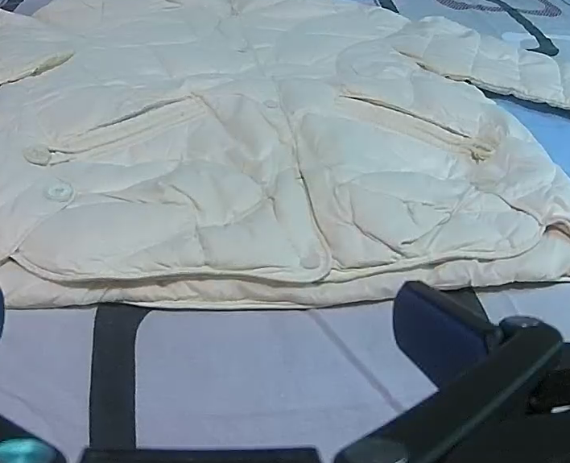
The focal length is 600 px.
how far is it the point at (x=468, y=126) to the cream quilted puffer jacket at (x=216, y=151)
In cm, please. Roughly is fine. About 24 centimeters.
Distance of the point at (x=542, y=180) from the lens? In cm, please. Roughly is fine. 46 centimeters, roughly.
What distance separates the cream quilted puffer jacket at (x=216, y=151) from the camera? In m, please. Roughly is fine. 0.45 meters or so.
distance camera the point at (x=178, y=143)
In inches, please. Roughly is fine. Estimated at 18 inches.
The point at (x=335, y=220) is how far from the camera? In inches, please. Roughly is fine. Depth: 16 inches.
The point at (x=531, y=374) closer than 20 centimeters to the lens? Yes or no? Yes.
